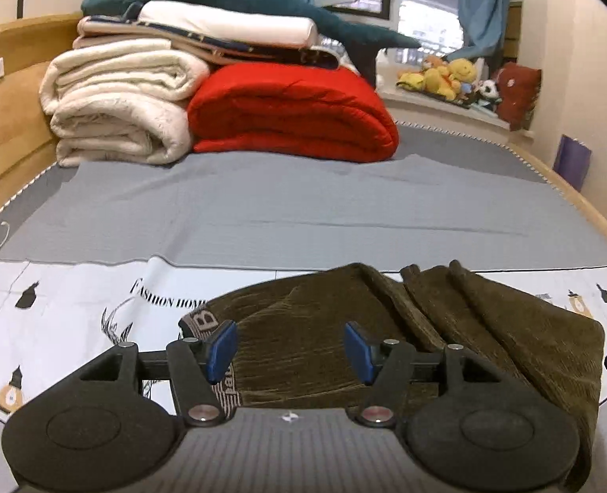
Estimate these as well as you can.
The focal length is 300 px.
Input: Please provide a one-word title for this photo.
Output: Bedding
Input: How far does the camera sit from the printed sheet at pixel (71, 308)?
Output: It's 13.7 inches away.
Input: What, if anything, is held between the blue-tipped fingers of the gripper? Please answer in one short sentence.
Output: The gripper is holding nothing between its fingers.
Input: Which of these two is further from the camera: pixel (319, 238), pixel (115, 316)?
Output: My answer is pixel (319, 238).
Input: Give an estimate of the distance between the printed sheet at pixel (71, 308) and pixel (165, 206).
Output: They're about 11.9 inches apart.
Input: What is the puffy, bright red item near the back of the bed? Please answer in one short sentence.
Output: It is a folded quilt.
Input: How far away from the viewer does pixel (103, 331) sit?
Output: 12.6 inches, roughly.
